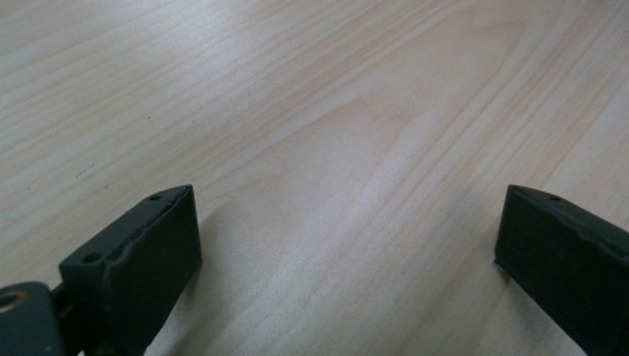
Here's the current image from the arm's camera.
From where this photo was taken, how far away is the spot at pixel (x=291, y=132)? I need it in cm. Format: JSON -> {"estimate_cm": 12.2}
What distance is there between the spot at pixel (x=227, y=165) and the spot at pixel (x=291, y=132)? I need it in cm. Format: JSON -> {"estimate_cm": 2.7}
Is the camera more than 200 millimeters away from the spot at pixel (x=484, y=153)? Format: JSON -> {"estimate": false}
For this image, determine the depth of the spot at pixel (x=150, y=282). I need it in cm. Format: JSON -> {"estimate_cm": 6.6}
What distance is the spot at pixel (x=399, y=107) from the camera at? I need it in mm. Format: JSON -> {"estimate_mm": 128}
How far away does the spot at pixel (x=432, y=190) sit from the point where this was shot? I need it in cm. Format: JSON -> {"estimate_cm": 11.1}
